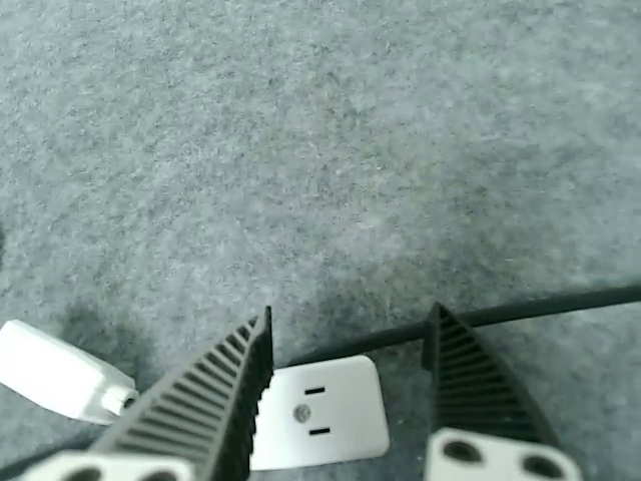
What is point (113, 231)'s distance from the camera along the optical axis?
0.213 m

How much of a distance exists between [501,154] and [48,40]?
285 millimetres

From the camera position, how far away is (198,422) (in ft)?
0.279

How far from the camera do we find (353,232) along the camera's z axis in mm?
185

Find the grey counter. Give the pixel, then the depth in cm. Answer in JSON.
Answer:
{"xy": [351, 120], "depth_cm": 20.8}

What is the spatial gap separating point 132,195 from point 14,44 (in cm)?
17.4

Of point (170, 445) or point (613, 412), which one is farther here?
point (613, 412)

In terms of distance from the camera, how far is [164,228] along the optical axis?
0.678ft

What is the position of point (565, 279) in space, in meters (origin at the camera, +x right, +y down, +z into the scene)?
(0.087, 0.013, 0.159)

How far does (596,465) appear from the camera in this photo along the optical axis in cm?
13.5

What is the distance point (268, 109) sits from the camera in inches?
8.76

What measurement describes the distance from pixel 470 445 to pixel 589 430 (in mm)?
89

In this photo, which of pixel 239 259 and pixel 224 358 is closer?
pixel 224 358

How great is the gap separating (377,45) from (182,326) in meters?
0.161

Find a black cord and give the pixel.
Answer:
[542,306]

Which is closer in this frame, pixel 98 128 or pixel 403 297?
pixel 403 297

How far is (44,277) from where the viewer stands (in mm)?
211

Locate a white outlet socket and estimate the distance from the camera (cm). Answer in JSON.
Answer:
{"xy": [319, 413], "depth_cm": 13.8}

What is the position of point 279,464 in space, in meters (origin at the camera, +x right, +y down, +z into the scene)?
(-0.012, 0.067, 0.136)

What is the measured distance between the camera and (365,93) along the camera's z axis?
0.213 meters
